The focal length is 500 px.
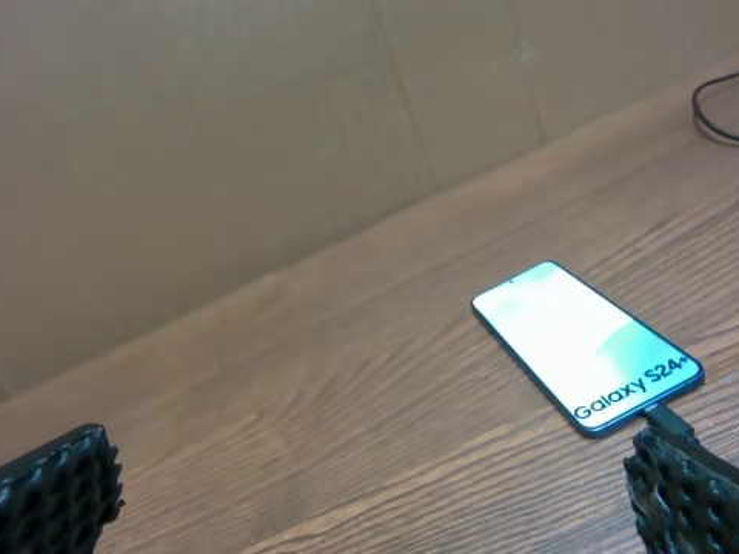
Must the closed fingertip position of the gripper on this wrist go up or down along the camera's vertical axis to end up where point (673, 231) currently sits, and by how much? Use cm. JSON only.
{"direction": "up", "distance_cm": 6.9}

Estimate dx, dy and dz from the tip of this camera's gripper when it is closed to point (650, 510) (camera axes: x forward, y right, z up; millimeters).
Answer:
(-8, 51, -7)

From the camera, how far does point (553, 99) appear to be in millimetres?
609

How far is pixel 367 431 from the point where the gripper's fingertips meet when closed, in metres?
0.26

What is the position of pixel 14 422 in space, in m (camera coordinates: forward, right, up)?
(0.583, -0.422, -0.173)

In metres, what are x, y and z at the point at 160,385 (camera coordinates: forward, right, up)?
(0.514, -0.216, -0.113)

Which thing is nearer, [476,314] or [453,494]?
[453,494]

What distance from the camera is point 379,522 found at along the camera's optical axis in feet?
0.92

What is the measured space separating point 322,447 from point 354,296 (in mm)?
185

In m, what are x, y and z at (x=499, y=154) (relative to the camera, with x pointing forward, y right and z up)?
(0.628, 0.163, 0.153)

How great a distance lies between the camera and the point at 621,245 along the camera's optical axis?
0.40m

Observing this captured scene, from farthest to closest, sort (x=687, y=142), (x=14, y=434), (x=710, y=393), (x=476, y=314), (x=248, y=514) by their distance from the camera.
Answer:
1. (x=14, y=434)
2. (x=687, y=142)
3. (x=476, y=314)
4. (x=248, y=514)
5. (x=710, y=393)

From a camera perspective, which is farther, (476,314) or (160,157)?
(160,157)

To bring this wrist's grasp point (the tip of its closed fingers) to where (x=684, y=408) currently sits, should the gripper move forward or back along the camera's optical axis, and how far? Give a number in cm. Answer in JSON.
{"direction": "forward", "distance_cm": 16.8}

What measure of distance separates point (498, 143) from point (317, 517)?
0.48m

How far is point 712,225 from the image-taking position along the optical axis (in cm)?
37.3

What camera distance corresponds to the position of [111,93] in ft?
1.73

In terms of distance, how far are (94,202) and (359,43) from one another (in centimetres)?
35.2

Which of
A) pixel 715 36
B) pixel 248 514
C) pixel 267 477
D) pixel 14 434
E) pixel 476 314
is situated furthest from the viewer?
pixel 715 36

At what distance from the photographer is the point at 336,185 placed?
61.1 centimetres

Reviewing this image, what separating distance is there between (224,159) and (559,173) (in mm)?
376

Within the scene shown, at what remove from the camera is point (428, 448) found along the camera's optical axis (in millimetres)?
311

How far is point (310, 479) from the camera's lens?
1.076 ft

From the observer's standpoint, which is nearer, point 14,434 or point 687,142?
point 687,142

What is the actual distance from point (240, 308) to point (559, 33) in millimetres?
489

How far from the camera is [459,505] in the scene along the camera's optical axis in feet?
0.89

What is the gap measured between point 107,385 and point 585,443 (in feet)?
1.68
